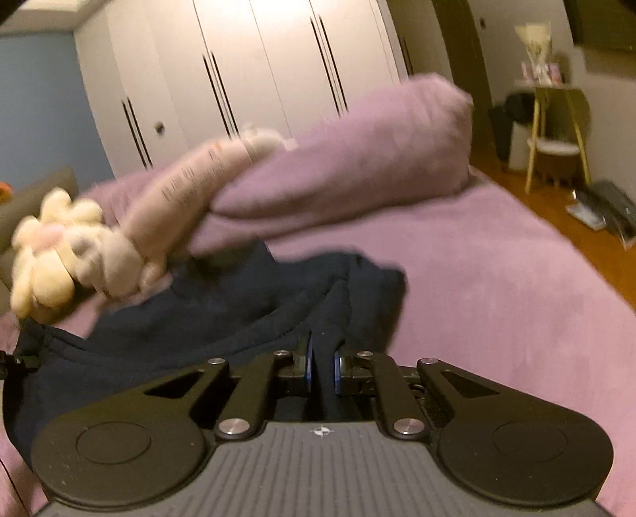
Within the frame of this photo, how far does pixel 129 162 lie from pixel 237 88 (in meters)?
1.122

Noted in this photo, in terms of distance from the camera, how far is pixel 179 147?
1963mm

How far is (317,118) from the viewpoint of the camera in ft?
6.142

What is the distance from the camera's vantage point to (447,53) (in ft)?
8.555

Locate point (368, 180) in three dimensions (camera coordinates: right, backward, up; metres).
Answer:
(0.085, -0.521, 0.164)

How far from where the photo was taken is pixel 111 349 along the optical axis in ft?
1.043

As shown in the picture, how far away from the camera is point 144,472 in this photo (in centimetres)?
3.7

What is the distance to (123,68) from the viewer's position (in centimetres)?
155.3

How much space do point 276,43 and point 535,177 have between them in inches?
78.56

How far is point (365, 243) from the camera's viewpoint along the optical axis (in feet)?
1.570

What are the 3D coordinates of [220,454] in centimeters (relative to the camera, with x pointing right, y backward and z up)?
(-2.0, -4.7, -3.6)

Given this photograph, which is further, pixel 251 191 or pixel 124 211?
pixel 124 211

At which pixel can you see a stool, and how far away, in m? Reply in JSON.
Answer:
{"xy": [558, 148], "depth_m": 1.283}

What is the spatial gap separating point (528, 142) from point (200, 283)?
1.924 metres

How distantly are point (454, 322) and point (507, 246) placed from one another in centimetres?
16.4

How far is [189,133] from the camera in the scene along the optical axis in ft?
6.256

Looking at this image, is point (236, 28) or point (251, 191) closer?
point (251, 191)

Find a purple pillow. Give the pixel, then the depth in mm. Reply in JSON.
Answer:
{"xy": [350, 159], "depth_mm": 521}

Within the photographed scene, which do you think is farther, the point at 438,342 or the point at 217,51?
the point at 217,51
